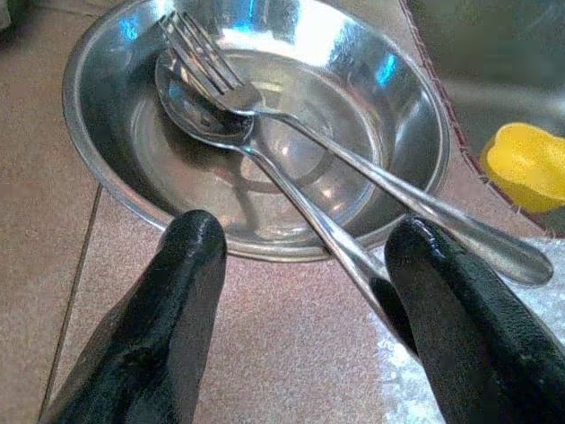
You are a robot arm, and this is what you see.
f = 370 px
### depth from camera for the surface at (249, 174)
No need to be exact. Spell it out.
seventeen centimetres

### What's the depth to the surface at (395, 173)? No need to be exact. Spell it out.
eighteen centimetres

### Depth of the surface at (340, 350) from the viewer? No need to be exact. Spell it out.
fourteen centimetres

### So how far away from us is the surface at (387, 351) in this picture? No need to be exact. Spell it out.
thirteen centimetres

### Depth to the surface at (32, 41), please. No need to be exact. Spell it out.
nineteen centimetres

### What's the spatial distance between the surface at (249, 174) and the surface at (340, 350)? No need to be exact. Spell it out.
nine centimetres

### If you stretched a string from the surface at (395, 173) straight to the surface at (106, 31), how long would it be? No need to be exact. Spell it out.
fifteen centimetres

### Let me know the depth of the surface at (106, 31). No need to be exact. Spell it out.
fifteen centimetres

